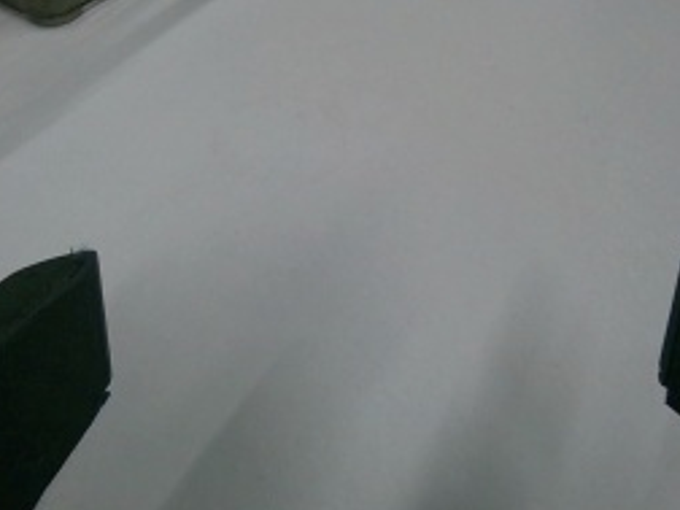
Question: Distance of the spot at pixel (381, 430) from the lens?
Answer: 13.1cm

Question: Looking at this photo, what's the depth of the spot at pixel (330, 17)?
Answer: 21.6cm

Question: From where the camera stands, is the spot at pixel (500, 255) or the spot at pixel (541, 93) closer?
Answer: The spot at pixel (500, 255)

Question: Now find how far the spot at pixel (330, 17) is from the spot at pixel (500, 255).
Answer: 11.5cm

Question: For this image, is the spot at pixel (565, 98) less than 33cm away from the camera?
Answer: Yes

